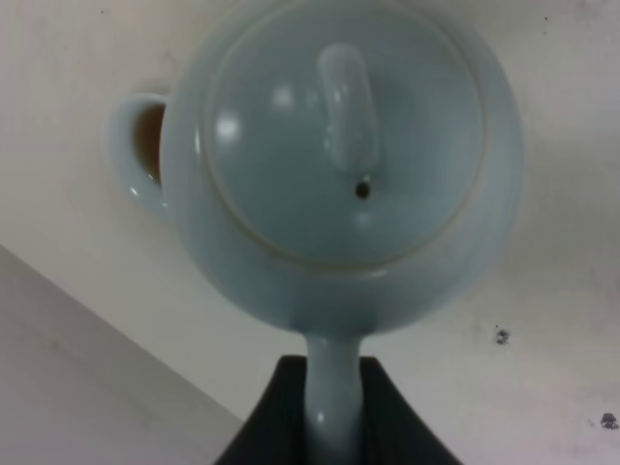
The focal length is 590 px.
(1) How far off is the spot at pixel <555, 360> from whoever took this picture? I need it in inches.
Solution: Roughly 10.8 in.
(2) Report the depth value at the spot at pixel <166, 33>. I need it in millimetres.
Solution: Roughly 246 mm.
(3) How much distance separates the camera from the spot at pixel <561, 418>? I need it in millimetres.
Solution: Roughly 297 mm.
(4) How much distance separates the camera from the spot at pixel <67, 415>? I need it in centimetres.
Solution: Roughly 46.1 cm.
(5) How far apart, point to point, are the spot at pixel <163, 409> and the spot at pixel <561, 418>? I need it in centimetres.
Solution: Roughly 28.0 cm.
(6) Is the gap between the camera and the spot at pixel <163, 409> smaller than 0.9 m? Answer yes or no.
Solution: Yes.
